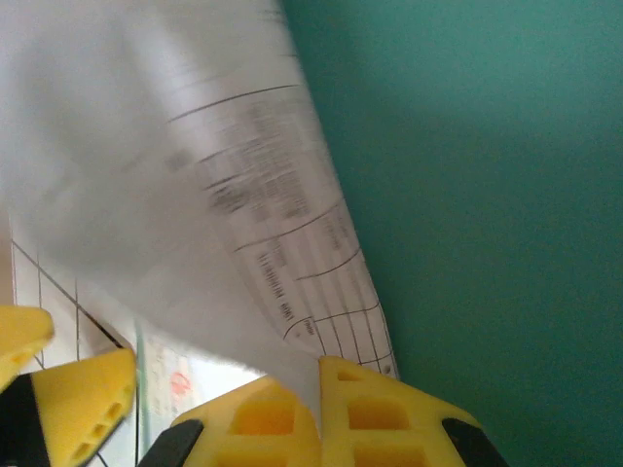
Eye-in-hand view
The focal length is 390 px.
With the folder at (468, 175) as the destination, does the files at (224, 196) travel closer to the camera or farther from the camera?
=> Closer
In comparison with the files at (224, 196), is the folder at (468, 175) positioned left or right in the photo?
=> Right
